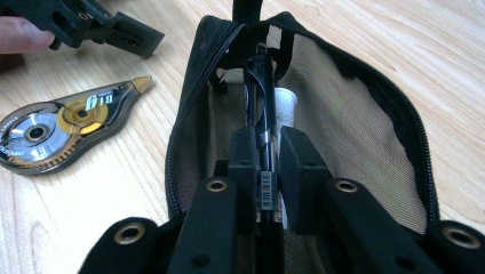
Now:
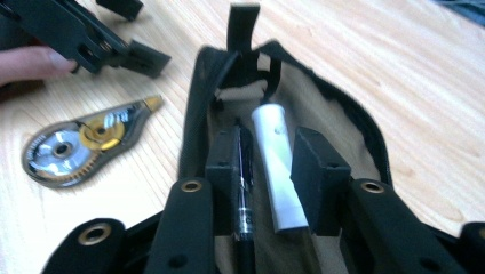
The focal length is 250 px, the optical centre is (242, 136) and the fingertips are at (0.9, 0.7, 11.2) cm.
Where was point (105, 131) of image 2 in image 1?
[86, 113]
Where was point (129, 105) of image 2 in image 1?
[115, 86]
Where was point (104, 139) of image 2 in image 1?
[85, 123]
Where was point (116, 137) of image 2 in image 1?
[98, 121]
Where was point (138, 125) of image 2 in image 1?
[125, 108]
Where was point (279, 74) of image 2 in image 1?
[291, 52]
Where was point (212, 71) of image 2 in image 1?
[214, 42]
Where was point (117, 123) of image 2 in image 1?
[100, 105]
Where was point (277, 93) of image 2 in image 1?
[287, 75]
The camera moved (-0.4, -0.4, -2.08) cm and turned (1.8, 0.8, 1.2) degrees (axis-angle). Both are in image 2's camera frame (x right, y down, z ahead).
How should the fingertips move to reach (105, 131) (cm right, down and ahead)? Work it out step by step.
Match in image 1: (86, 113)
Lens distortion: small
With the camera's turn undone = (86, 113) rotated by (-1.8, -0.8, -1.2) degrees = (81, 124)
Parallax in x = 81 - 105 = -24 px
Pixels from centre = 81 - 242 = -161 px
Depth = (focal length * move right - pixels from centre * move ahead) / parallax = (250 * (-0.4) - (-161) * (-2.08)) / (-24) = (-100 - 334.88) / (-24) = -434.88 / (-24) = 18.1 cm
Right of the camera = (x - centre x) * depth / focal length = (105 - 242) * 18.1 / 250 = -9.9 cm
Down from the camera = (y - centre y) * depth / focal length = (131 - 136) * 18.1 / 250 = -0.4 cm
From the fingertips = (right, down, depth) - fingertips = (-9.9, -0.4, 18.1) - (0.9, 0.7, 11.2) = (-10.8, -1.1, 6.9) cm
Between the fingers? no
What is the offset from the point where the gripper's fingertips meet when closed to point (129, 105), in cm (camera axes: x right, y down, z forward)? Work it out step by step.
Match in image 1: (115, 86)
Lens distortion: small
With the camera's turn undone = (115, 86) rotated by (-1.8, -0.8, -1.2) degrees = (110, 96)
Parallax in x = 110 - 129 = -19 px
Pixels from centre = 110 - 242 = -132 px
Depth = (focal length * move right - pixels from centre * move ahead) / parallax = (250 * (-0.4) - (-132) * (-2.08)) / (-19) = (-100 - 274.56) / (-19) = -374.56 / (-19) = 19.7 cm
Right of the camera = (x - centre x) * depth / focal length = (129 - 242) * 19.7 / 250 = -8.9 cm
Down from the camera = (y - centre y) * depth / focal length = (105 - 136) * 19.7 / 250 = -2.4 cm
From the fingertips = (right, down, depth) - fingertips = (-8.9, -2.4, 19.7) - (0.9, 0.7, 11.2) = (-9.8, -3.1, 8.5) cm
Between the fingers? no
